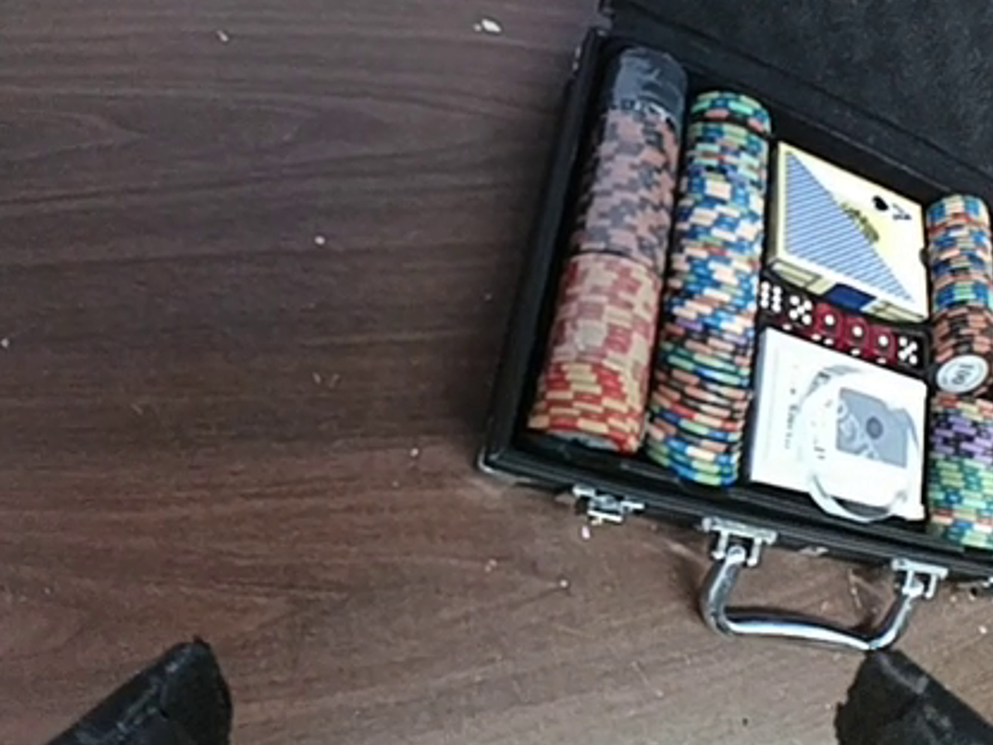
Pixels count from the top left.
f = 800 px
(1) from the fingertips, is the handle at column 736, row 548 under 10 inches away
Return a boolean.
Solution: True
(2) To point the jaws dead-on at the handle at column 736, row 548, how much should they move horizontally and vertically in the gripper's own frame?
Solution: Right: 3.0 inches, down: 4.7 inches
